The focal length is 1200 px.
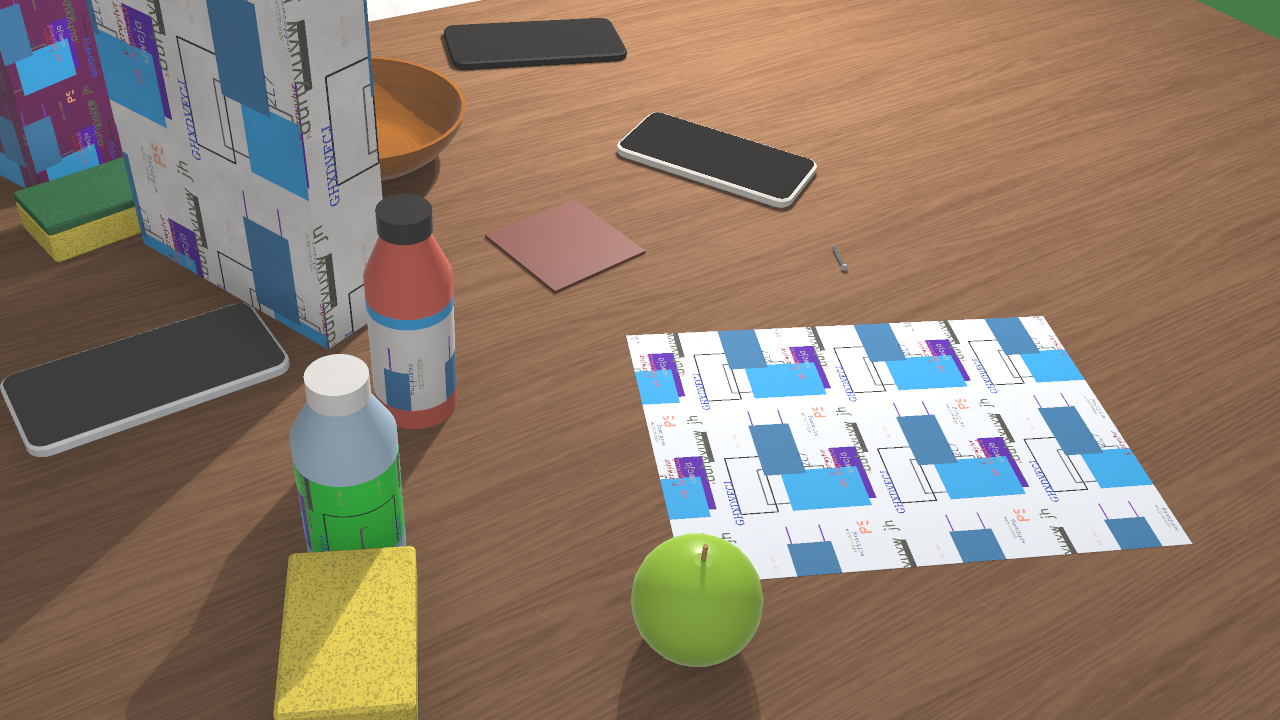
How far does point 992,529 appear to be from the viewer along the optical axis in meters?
0.686

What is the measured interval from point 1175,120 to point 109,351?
90.5 centimetres

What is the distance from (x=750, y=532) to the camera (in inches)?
26.43

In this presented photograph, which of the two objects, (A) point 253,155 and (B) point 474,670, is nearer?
(B) point 474,670

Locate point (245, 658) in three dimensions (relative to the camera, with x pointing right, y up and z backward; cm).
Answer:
(-19.2, -14.6, -58.6)

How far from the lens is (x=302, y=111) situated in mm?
657

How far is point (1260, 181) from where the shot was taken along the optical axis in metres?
1.012

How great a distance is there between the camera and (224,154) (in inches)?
28.25

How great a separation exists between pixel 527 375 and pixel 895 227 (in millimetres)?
330

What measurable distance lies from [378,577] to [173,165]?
328mm

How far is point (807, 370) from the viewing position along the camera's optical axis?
0.782m

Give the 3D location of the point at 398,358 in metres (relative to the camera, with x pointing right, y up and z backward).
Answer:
(-0.137, 0.001, -0.679)

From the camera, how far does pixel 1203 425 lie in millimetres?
768

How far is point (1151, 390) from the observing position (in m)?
0.792

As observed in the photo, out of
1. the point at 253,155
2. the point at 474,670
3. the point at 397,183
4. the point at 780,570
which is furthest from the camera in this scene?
the point at 397,183

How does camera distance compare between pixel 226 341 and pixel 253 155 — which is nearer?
pixel 253 155

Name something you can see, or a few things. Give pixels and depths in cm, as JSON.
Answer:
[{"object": "phone", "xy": [533, 43], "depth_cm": 109.3}, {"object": "tile", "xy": [565, 245], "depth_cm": 86.6}]

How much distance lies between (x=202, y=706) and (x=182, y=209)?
35.0cm
